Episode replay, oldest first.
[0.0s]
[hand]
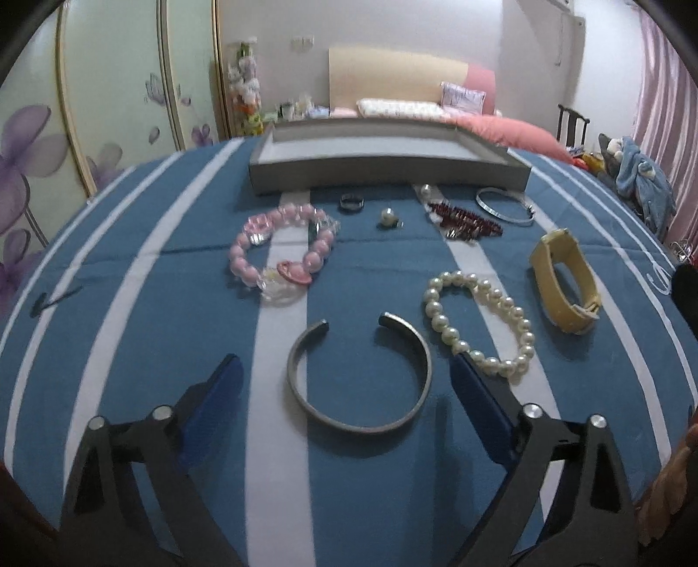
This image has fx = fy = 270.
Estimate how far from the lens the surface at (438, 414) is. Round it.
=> approx. 11 cm
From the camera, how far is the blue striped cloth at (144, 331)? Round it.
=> approx. 13 cm
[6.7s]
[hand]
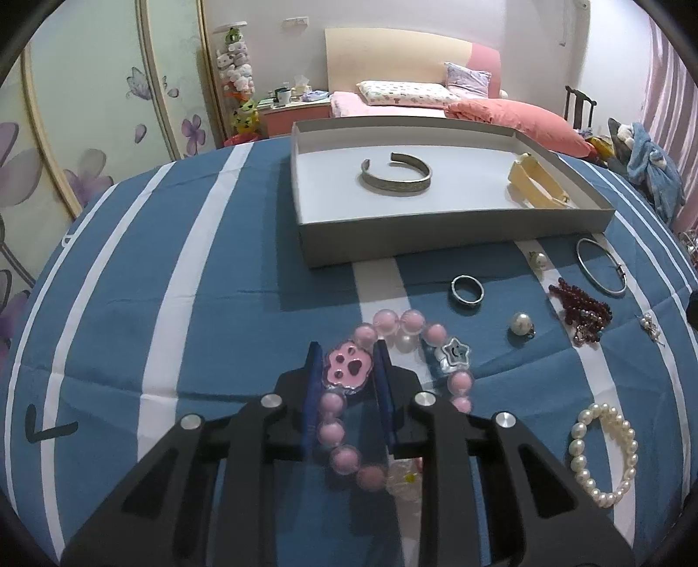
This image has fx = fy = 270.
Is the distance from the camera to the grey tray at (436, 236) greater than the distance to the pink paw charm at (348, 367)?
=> yes
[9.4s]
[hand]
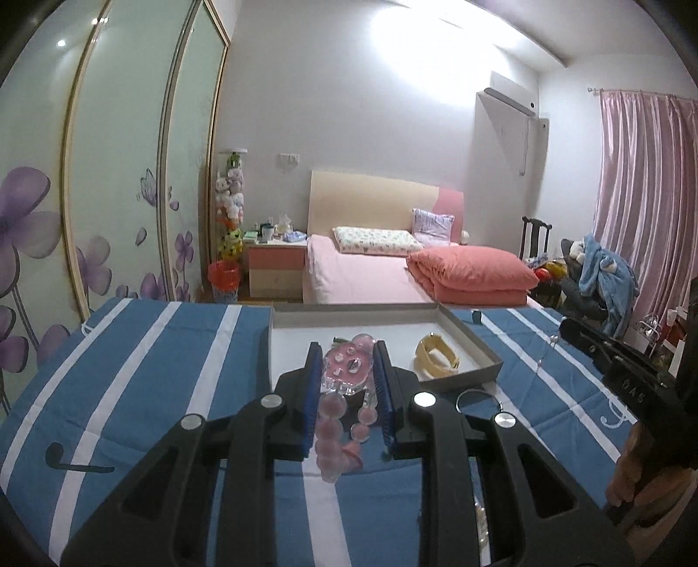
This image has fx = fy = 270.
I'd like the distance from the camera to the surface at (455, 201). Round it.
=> approx. 235 cm
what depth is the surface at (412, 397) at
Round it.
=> approx. 8 cm
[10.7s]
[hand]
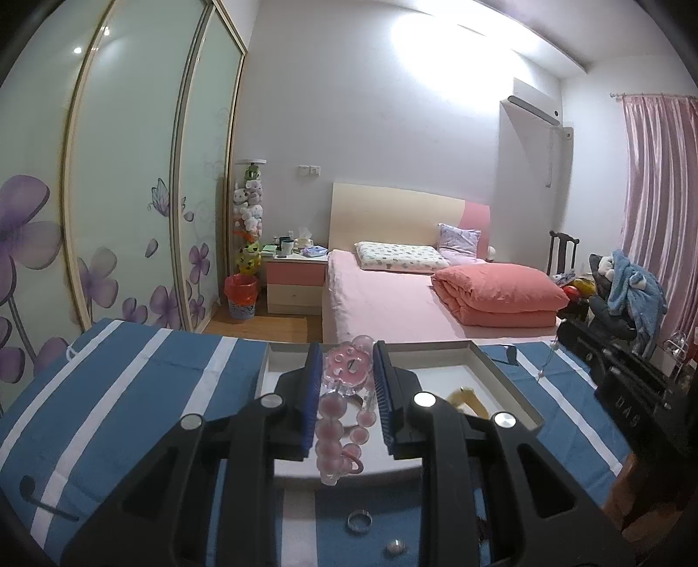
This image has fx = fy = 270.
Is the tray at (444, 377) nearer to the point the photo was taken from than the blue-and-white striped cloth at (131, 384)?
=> no
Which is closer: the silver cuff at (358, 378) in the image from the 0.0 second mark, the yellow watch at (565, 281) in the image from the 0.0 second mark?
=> the silver cuff
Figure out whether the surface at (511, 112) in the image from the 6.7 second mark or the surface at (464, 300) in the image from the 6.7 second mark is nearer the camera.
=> the surface at (464, 300) in the image from the 6.7 second mark
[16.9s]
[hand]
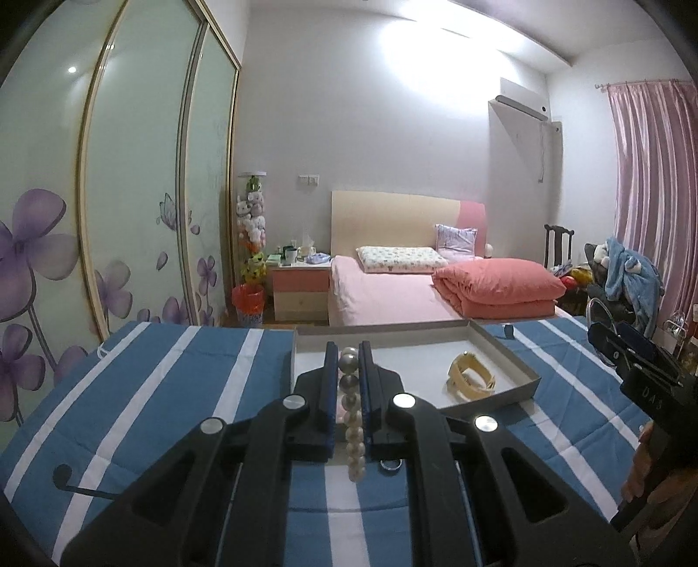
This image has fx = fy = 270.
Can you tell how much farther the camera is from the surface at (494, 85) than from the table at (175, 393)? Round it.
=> approx. 163 cm
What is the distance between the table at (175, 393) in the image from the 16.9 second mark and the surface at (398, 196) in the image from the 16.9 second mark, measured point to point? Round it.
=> approx. 220 cm
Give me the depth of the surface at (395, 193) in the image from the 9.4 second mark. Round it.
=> approx. 224 cm
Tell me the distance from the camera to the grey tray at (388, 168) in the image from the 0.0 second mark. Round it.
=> approx. 24 cm
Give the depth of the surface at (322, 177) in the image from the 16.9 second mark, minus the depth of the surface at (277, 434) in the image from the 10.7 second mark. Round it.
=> 206 cm
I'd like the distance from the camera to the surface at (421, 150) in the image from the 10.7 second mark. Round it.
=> approx. 204 cm
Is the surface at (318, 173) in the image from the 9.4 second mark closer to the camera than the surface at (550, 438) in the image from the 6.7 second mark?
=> no
